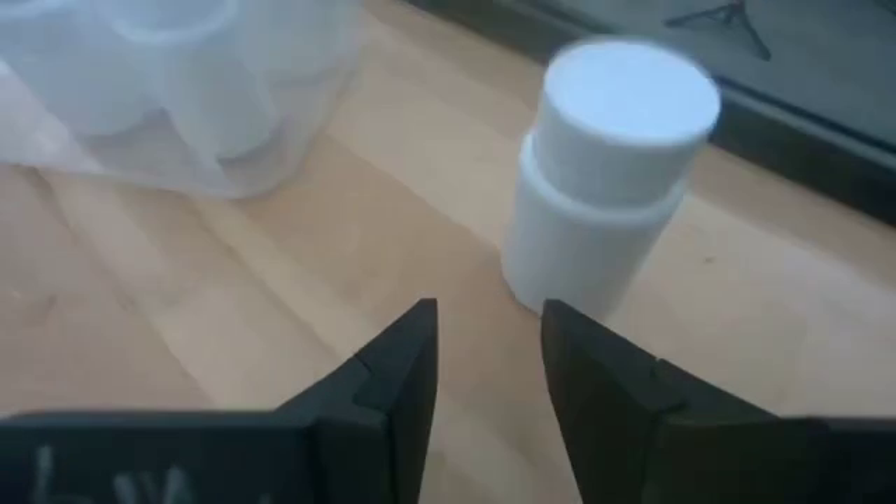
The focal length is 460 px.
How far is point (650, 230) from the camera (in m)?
0.112
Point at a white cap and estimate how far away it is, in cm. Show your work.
Location: (630, 107)
Edges: (543, 93), (695, 153)
Size in pixels = √((695 - 543)² + (153 - 93)²) = 163 px
Actual size ≈ 3.4 cm
Distance from the camera = focal length · actual size / size in pixels = 460 · 3.4 / 163 = 9.6 cm
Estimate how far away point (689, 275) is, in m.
0.152
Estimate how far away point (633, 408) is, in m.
0.065
